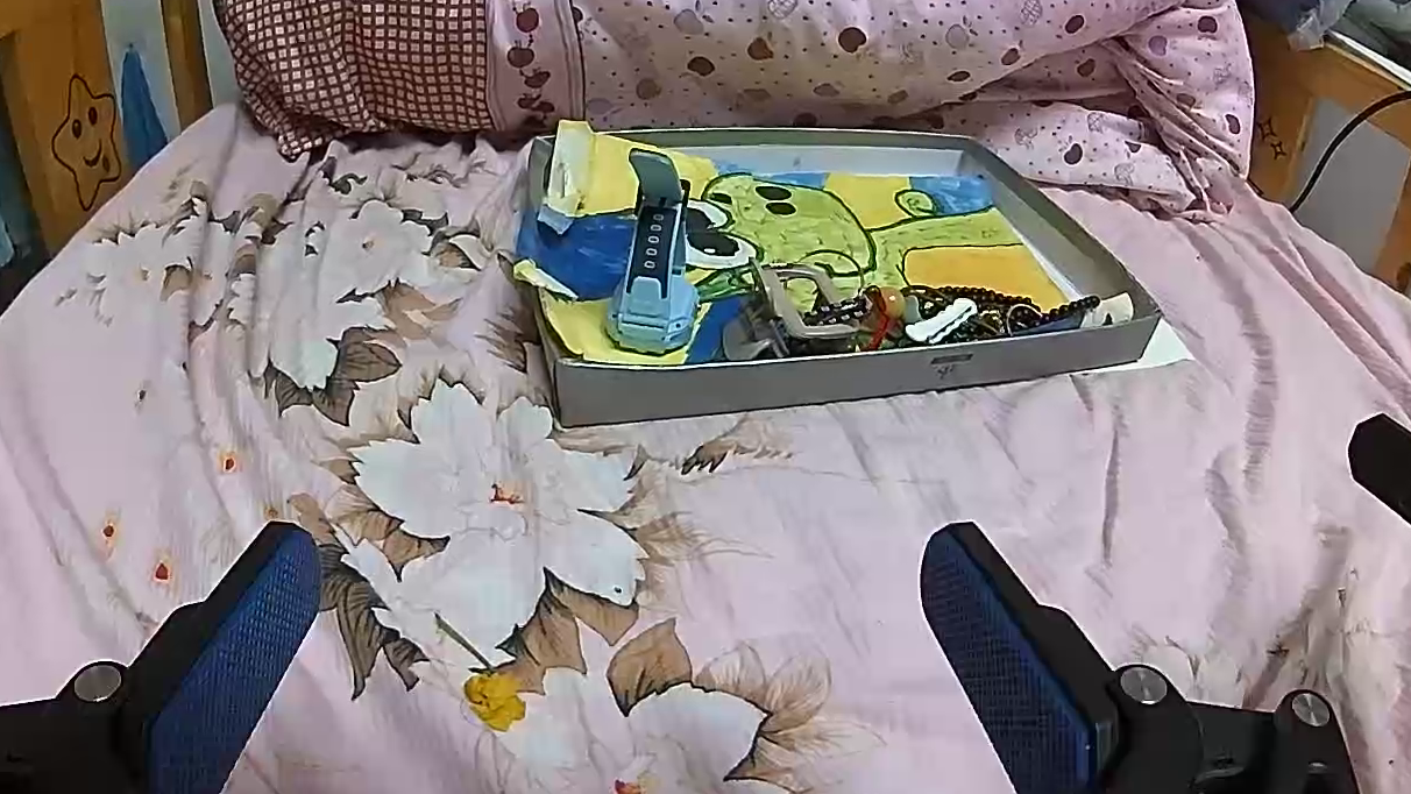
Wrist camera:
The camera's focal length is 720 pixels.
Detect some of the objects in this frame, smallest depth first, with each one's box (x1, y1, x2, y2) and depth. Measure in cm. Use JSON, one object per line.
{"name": "gray shallow tray", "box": [525, 129, 1161, 426], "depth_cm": 29.6}
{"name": "colorful cartoon drawing", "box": [516, 165, 1066, 364], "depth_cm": 45.0}

